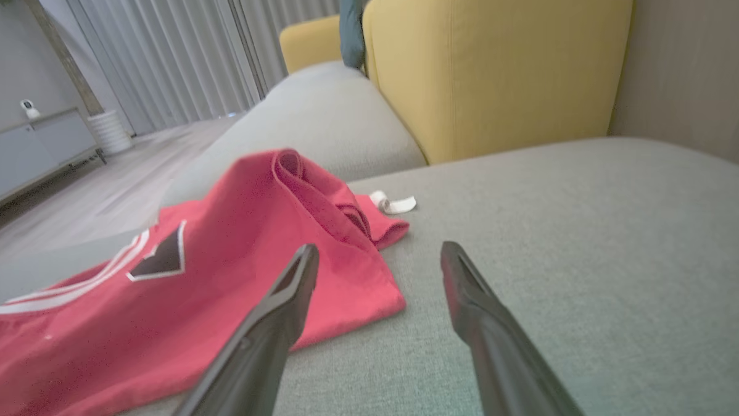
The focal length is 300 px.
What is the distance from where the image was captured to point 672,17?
15.95 inches

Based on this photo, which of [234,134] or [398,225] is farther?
[234,134]

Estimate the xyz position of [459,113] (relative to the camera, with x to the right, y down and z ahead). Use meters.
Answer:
(0.147, -0.154, 0.503)

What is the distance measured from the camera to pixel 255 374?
6.3 centimetres

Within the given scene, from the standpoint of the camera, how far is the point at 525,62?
1.482ft

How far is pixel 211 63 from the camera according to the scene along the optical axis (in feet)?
10.929

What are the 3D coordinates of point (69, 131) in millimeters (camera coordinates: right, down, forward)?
(-2325, -593, 2343)

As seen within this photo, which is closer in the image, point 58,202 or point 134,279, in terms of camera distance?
point 134,279

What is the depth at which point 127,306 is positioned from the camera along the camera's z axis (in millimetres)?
188

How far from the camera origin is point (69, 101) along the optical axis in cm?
276.7

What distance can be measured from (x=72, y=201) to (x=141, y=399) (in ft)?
8.077

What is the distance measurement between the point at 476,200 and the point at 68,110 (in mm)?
3288

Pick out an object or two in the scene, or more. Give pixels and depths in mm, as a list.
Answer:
- yellow armchair [503, 62]: 452 mm
- wooden floor [102, 191]: 1949 mm

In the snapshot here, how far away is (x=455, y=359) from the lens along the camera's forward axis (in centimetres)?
16.1

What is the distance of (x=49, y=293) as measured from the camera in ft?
0.846

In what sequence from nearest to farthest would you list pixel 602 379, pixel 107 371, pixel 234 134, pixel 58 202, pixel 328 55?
pixel 602 379, pixel 107 371, pixel 234 134, pixel 58 202, pixel 328 55

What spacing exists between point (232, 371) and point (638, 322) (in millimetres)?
208

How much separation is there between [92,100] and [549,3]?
370.1 centimetres
